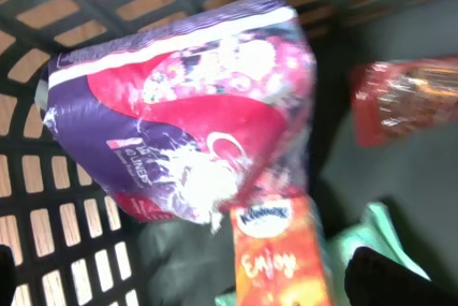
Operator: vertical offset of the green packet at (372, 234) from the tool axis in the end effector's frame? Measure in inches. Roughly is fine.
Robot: Down by 3in.
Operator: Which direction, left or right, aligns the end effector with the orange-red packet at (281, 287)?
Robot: Right.
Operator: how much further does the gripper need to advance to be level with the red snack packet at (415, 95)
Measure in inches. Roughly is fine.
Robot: 5in.
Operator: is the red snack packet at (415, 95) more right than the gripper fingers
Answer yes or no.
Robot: Yes.
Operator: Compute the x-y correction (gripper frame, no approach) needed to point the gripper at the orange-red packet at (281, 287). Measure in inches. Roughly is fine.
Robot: Right by 2in, down by 3in.
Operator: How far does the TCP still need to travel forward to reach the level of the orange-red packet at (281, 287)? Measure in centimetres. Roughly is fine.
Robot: 7cm.
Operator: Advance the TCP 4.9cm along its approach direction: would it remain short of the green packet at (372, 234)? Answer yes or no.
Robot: Yes.
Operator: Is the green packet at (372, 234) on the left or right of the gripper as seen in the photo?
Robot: Right.
